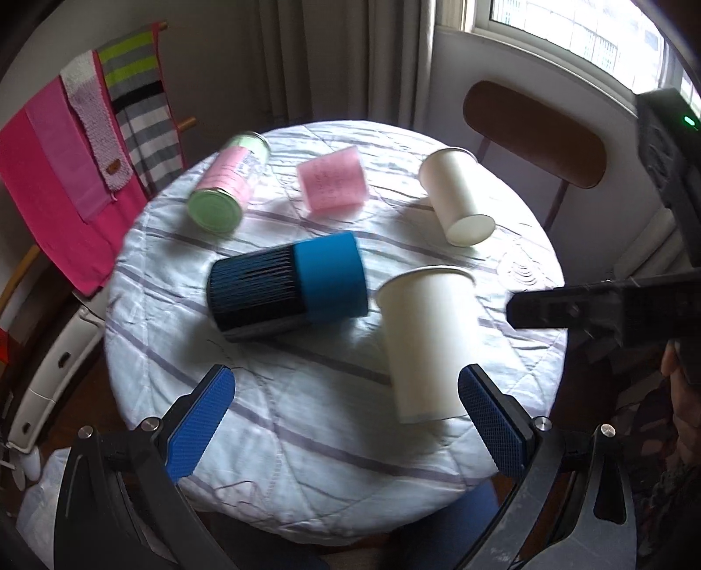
please estimate depth for pixel (513,289)
Report lengths in centimetres. -> 21.9cm
Report the depth value at pixel (404,374). Report lengths in centimetres. -> 14.8cm
depth of pixel (272,179)
Report lengths in centimetres. -> 32.3cm
Could you estimate how far pixel (232,436) is from the camera? Report lengths in centimetres. -> 15.9cm
Please tell me the depth of pixel (246,120) as seen from the camera. Report lengths in centimetres. -> 105.4cm
How much distance separates the camera from pixel (295,62)? Report lengths in centimetres. -> 77.5cm
Need depth of pixel (369,99) from the camera. Report lengths in centimetres. -> 74.1cm
